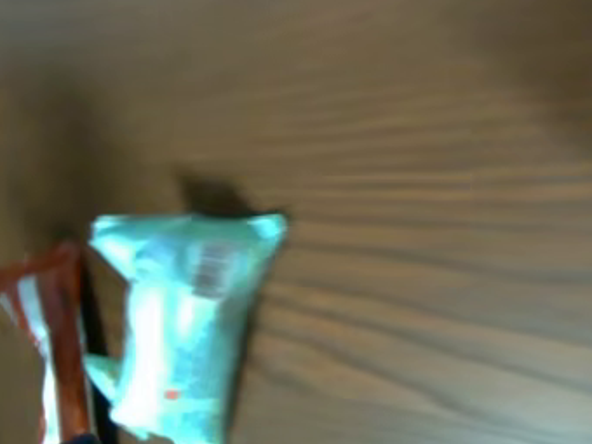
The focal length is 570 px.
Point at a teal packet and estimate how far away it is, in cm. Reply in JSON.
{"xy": [190, 260], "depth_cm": 23.0}
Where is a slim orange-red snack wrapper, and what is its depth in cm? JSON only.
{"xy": [35, 284], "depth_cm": 30.8}
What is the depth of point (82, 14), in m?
0.314
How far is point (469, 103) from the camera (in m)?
0.194
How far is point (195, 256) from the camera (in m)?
0.231
